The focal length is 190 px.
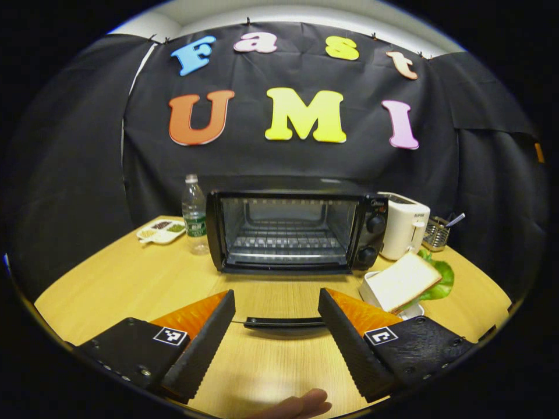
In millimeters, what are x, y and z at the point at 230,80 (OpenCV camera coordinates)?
(-215, -646, 608)

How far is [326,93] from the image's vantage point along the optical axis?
0.634m

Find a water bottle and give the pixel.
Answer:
(194, 212)

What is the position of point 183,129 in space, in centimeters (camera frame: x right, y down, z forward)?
(-41.1, -39.2, 65.1)

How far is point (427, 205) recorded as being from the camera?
2.222 ft

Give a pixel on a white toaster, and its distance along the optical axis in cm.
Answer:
[404,233], 34.9 cm

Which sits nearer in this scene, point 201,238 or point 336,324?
point 336,324

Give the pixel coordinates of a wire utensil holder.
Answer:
(436, 233)

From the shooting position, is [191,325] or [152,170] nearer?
[191,325]

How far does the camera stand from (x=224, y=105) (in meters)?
0.638

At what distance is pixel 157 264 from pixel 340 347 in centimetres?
43.3

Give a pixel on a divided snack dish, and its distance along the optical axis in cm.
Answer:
(161, 230), 50.7 cm

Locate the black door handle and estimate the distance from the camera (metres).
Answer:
[282, 322], 0.200 metres

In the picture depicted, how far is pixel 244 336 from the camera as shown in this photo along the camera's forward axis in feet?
0.664

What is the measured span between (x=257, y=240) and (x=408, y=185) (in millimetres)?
726

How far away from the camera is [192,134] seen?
66.1 centimetres

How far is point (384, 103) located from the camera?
1.998 feet

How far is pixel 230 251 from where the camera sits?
14.53 inches

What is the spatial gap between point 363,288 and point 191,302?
12.13 inches

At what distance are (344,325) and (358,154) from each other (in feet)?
2.436

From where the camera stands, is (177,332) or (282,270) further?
(282,270)

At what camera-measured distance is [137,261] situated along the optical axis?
0.348m

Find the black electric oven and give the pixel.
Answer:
[288,233]
